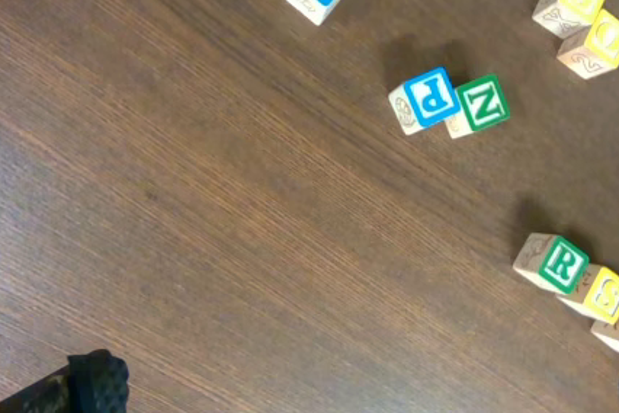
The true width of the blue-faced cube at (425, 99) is 4 centimetres.
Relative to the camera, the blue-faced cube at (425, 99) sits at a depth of 29 centimetres.
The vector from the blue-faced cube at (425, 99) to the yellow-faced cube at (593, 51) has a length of 13 centimetres.
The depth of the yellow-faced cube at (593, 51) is 32 centimetres.
